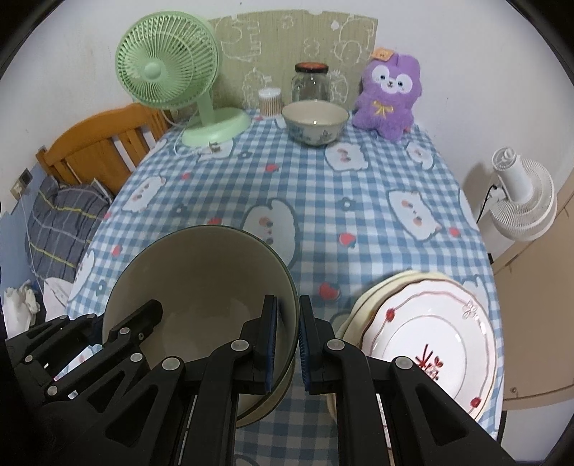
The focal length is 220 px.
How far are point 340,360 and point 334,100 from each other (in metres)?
0.580

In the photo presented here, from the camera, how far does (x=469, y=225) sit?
0.928ft

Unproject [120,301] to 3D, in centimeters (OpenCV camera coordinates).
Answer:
(-11.1, 3.7, 11.5)

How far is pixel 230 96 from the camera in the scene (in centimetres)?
47.6

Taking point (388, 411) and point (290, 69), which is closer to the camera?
point (388, 411)

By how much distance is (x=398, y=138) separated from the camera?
401 mm

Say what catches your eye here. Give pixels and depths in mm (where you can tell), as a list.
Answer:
- cotton-swab tub [270, 101]: 419 mm
- purple plush [389, 94]: 337 mm
- glass jar [311, 82]
- small patterned bowl [315, 122]
- green fan [169, 64]

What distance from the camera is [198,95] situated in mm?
313

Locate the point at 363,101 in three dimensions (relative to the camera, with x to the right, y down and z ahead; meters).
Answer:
(0.170, -0.314, 0.380)

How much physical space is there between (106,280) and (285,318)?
1.049 ft

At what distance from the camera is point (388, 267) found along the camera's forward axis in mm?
253

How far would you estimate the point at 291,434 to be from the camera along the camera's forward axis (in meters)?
0.162

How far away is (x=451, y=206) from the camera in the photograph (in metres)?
0.306

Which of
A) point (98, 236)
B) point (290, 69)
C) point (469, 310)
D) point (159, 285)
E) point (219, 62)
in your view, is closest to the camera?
point (159, 285)

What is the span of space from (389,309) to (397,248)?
117mm

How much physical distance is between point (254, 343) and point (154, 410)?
1.95 inches

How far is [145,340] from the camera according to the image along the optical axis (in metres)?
0.125

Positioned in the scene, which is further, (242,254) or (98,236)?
(98,236)
